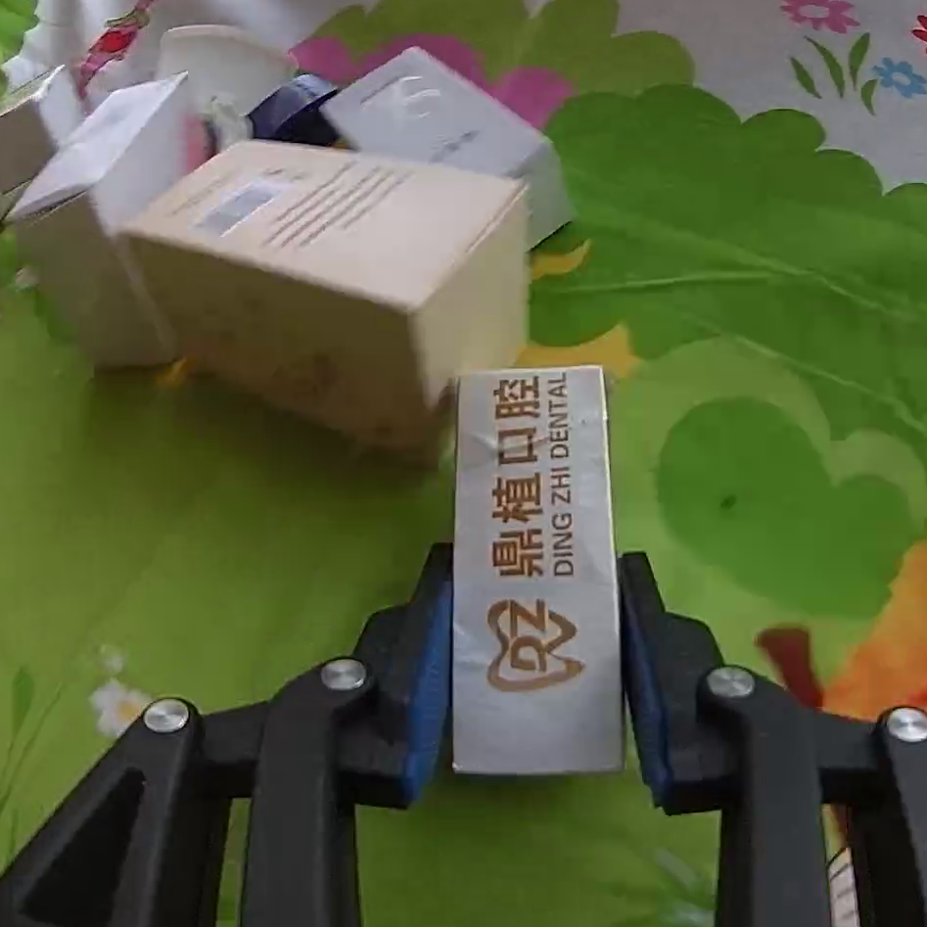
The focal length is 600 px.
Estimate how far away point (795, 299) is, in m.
0.167
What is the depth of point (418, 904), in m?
0.084
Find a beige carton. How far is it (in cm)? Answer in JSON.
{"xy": [338, 288], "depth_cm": 10.9}
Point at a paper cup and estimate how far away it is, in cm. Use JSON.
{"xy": [220, 67], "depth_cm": 20.6}
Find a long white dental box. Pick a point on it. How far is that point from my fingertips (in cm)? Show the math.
Where the fingertips would meet: at (546, 574), depth ~ 12.9 cm
Long white dental box: at (536, 563), depth ~ 11.0 cm
Forward = object depth - fingertip depth = 11.0 - 12.9 = -1.9 cm
Right of the fingertips ~ -0.2 cm
Down from the fingertips ~ -0.8 cm
Straight-line distance = sqrt(forward**2 + right**2 + down**2) = sqrt((-1.9)**2 + (-0.2)**2 + (-0.8)**2) = 2.1 cm
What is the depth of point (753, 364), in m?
0.161
